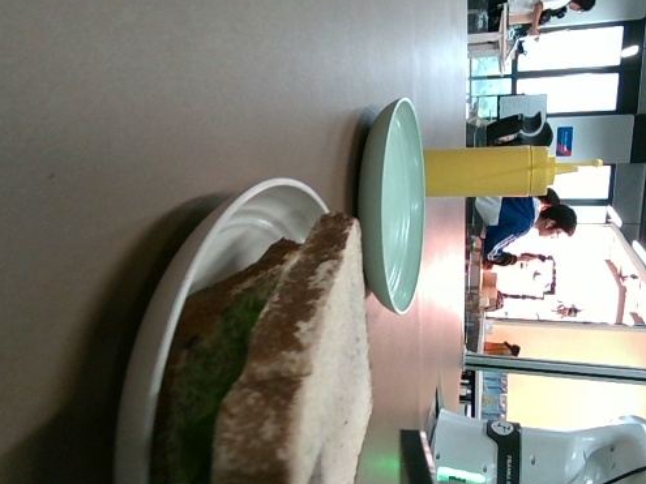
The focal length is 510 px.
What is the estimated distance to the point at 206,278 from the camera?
20.4 cm

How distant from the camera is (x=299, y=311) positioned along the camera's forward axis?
0.469 ft

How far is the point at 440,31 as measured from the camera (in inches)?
34.38

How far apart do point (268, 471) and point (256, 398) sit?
0.017 metres

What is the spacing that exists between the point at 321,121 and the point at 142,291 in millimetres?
197

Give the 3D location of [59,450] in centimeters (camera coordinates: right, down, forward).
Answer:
(-7.4, 5.9, 14.4)

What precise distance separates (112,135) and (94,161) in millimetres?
12

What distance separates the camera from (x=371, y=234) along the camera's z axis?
0.394 m

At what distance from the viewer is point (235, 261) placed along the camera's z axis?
0.223 metres

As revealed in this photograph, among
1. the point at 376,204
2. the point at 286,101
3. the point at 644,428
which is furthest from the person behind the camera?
the point at 644,428

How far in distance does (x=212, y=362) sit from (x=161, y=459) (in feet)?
0.110

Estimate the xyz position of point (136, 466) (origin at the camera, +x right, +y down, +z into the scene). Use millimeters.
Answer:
(-51, 62, 140)

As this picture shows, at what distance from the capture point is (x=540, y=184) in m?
0.607

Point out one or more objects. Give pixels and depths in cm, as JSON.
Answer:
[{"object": "top toast slice", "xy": [300, 378], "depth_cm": 12.1}, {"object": "lettuce", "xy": [217, 365], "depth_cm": 17.0}]

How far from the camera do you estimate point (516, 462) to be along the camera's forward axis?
782 mm

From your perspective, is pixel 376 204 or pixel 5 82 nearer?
pixel 5 82

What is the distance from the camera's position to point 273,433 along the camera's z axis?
111 mm
